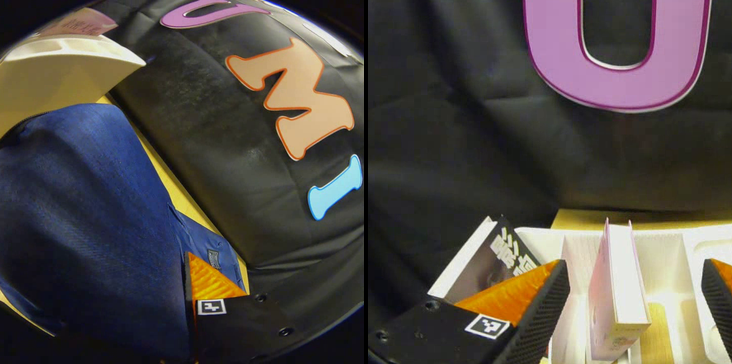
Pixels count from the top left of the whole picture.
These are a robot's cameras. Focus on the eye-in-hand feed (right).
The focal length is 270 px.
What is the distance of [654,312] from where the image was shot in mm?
381

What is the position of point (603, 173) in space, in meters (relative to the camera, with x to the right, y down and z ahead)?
(0.105, -0.018, 0.513)

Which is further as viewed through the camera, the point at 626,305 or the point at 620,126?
the point at 620,126

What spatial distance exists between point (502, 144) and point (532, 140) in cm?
6.7

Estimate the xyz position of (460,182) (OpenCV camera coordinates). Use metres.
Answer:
(-0.189, 0.006, 0.535)

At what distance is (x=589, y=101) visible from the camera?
383 mm

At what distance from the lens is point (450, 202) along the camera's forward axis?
21.25 inches

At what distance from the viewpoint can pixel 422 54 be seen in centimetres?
37.9

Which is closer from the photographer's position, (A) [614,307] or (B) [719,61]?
(A) [614,307]

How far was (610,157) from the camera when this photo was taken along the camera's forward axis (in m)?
0.469

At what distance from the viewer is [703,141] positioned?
0.385 metres

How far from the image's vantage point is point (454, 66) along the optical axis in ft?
1.315

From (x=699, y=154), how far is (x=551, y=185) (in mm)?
327

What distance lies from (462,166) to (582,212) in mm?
337

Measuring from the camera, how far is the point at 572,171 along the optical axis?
535 millimetres

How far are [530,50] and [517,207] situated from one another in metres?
0.408

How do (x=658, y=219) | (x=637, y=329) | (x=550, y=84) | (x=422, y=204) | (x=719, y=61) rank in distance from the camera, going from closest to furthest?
(x=637, y=329) → (x=719, y=61) → (x=550, y=84) → (x=422, y=204) → (x=658, y=219)
